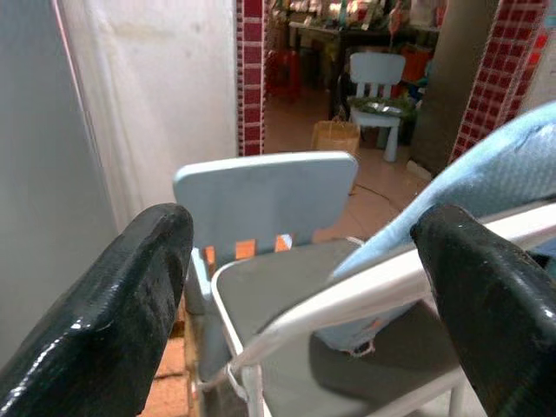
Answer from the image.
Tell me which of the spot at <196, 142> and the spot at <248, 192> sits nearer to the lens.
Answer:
the spot at <248, 192>
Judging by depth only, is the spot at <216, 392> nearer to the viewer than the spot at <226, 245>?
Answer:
no
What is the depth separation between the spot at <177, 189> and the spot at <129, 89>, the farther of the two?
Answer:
about 0.22 m
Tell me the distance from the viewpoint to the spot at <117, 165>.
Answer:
about 0.91 m
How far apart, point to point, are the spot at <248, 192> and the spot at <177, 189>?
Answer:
about 0.13 m
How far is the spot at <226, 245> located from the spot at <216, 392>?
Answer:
about 0.44 m
